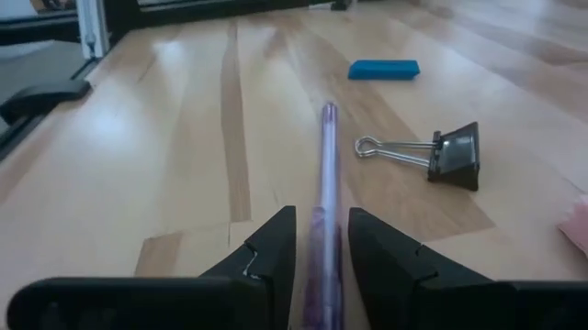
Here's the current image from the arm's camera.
Query: In standard image coordinates, where y grows downward, which of the blue block at <383, 68> or the black clip has the larger y value?
Result: the black clip
Query: Is the gripper's right side, from the camera's view, the side facing the black clip?
Result: yes
Query: If something moved straight from the lens to each object at the same pace, which trip, to the black clip or the blue block at <383, 68>, would be quicker?
Result: the black clip
Query: Without any mirroring error, which side of the gripper does the black clip show up on in the camera image, left or right?
Result: right
Query: Someone ordered these by distance from the lens, farthest first: the blue block at <383, 68>, then the black clip. Is that correct or wrong?
Result: correct
